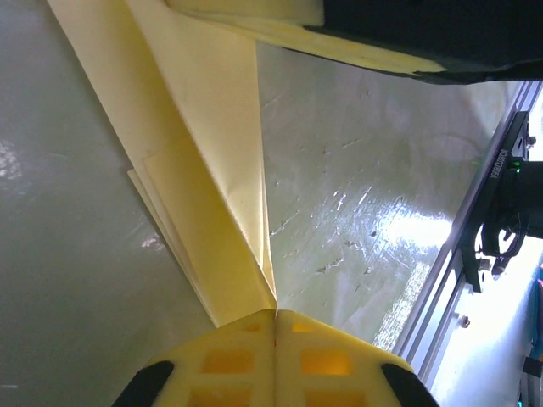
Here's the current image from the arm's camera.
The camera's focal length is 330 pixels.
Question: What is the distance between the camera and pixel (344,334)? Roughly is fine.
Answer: It's roughly 0.08 meters from the lens.

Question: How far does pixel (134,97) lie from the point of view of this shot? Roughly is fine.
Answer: Somewhere near 0.07 meters.

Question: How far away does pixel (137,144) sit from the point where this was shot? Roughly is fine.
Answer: Around 0.07 meters.

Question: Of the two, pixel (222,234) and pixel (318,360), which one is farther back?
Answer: Looks like pixel (222,234).

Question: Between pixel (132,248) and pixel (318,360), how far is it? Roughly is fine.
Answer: It comes to 0.05 meters.

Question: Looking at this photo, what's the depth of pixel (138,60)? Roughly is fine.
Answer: Looks like 0.07 meters.

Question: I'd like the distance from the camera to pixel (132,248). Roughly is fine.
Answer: It's 0.08 meters away.

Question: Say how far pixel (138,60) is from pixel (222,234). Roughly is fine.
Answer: approx 0.05 meters

